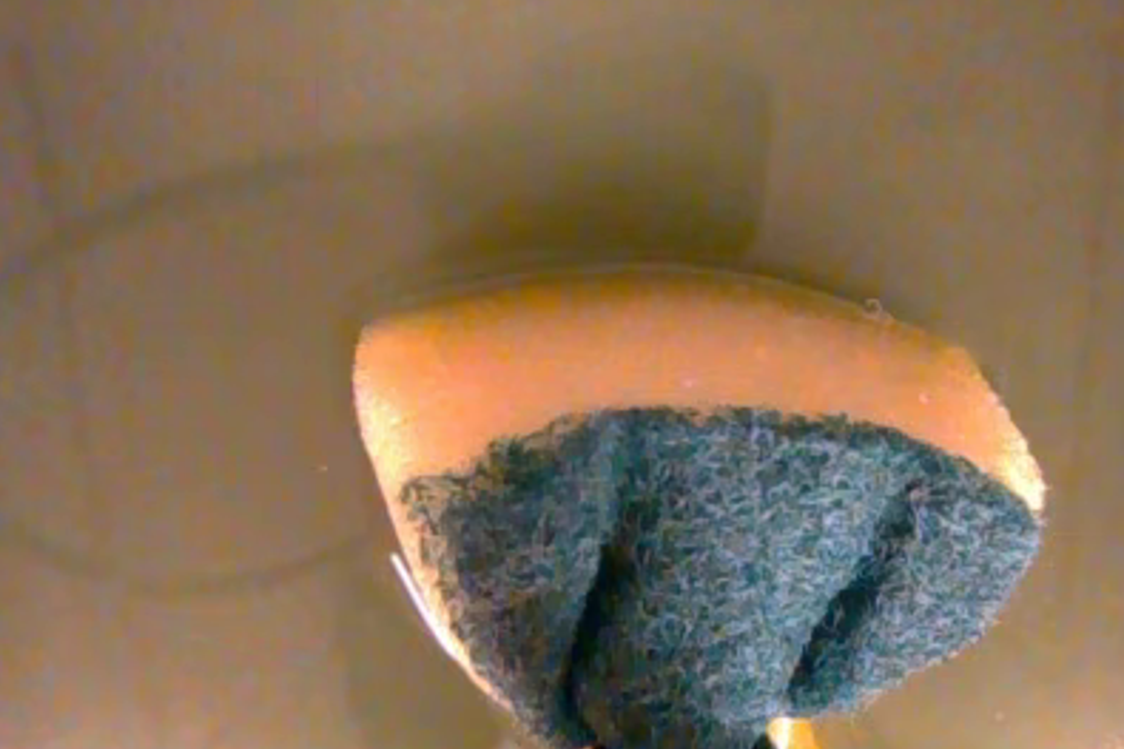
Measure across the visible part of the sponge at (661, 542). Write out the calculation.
Actual span ~ 5.1 cm
Endpoints: (475, 679), (937, 342)
Span in the image = sqrt((937 - 475)**2 + (679 - 342)**2) = 572 px
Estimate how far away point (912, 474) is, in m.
0.07
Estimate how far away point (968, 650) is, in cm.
10.0
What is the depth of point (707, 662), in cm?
7.4
